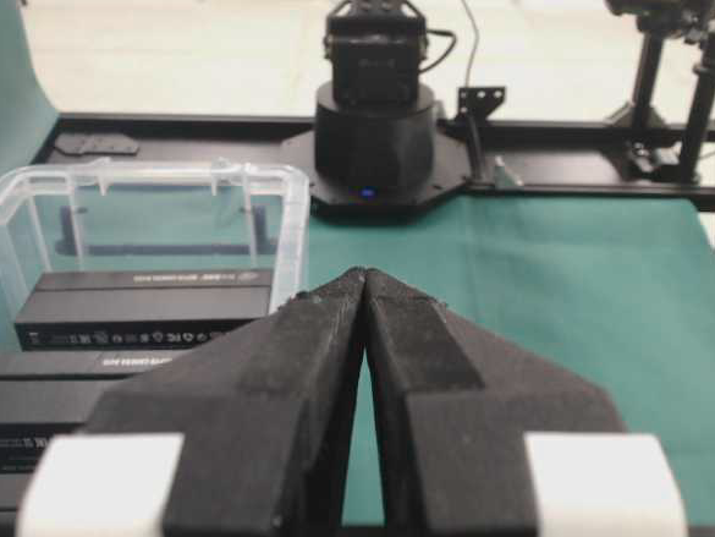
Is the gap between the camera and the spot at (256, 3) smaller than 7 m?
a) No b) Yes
b
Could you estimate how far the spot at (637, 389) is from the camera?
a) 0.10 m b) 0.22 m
a
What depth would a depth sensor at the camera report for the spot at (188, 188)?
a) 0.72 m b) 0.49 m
b
